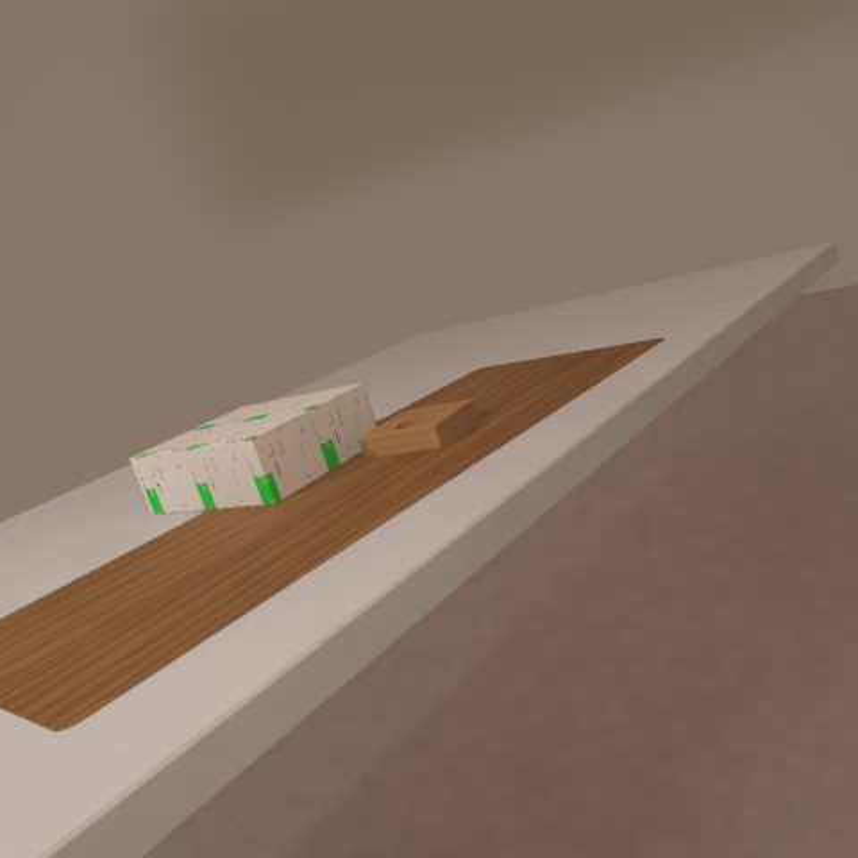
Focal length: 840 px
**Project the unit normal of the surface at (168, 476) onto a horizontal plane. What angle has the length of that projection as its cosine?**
0 degrees.

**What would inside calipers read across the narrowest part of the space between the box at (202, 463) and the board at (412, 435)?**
1.9 cm.

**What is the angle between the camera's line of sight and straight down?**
78 degrees.

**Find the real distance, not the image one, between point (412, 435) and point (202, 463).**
18.3 cm.

